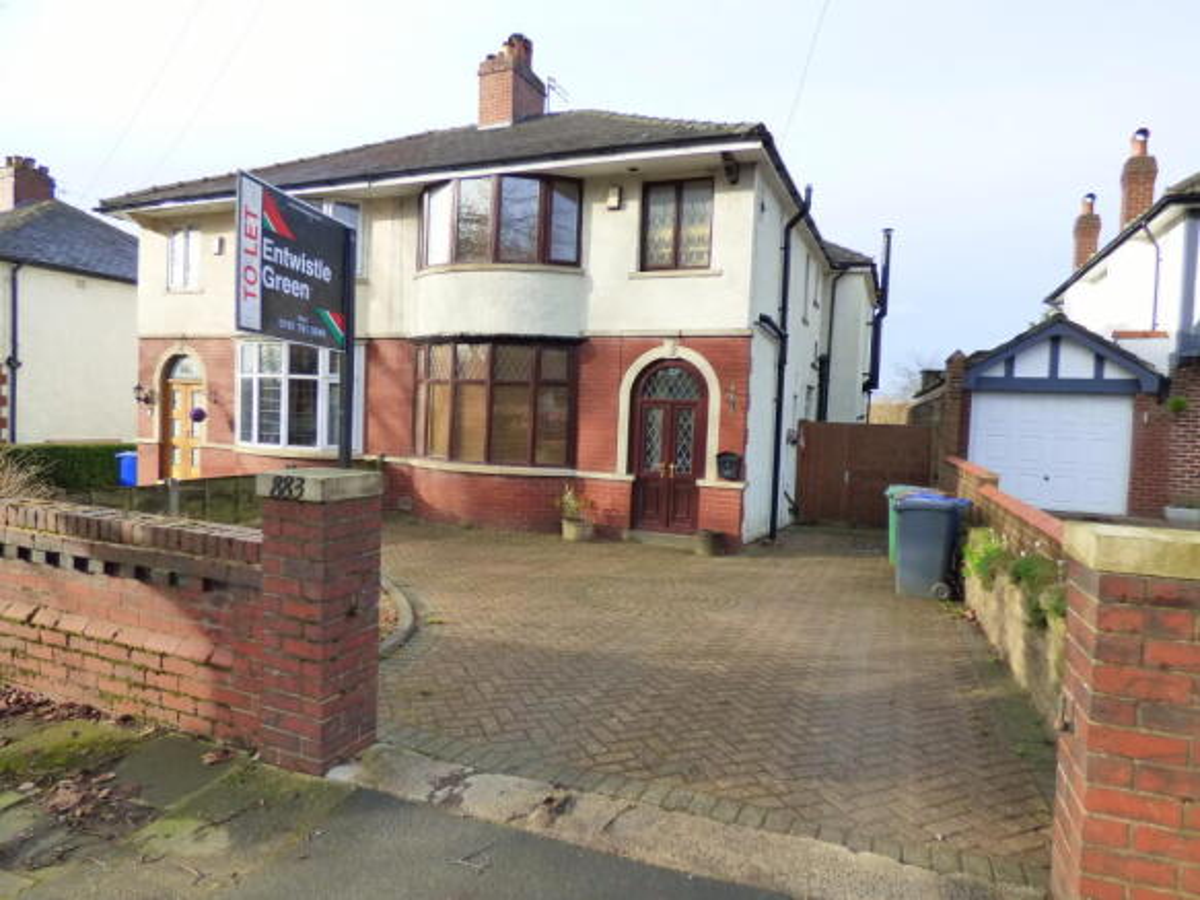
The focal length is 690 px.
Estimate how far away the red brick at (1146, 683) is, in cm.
195.5
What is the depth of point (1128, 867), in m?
1.94
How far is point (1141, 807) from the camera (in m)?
1.93
